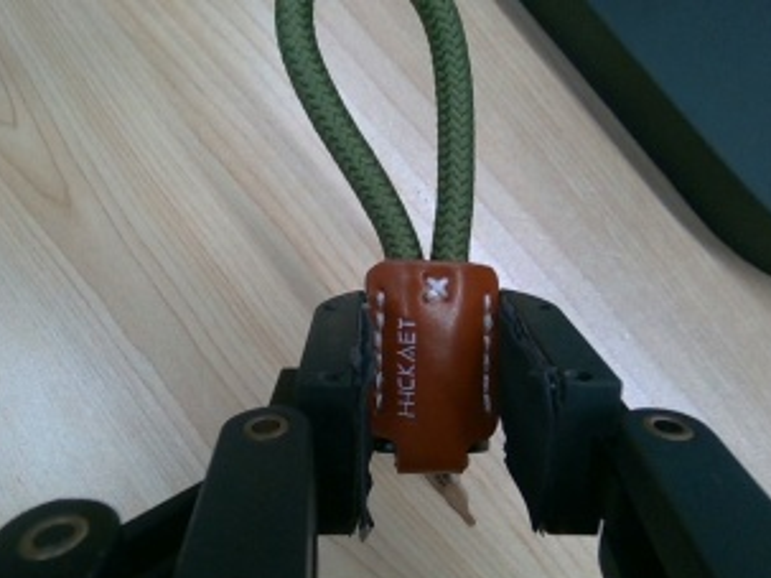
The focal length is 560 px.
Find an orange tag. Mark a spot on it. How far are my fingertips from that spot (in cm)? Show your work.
Where the fingertips would meet: at (429, 337), depth ≈ 11.2 cm
Orange tag: at (433, 299), depth ≈ 8.2 cm
Forward = object depth - fingertip depth = 8.2 - 11.2 = -3.0 cm
Right of the fingertips ≈ -0.2 cm
Down from the fingertips ≈ -0.7 cm
Distance = √(forward² + right² + down²) = √((-3.0)² + (-0.2)² + (-0.7)²) = 3.1 cm
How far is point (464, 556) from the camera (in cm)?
18.6
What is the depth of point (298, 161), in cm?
20.5
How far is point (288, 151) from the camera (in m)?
0.21
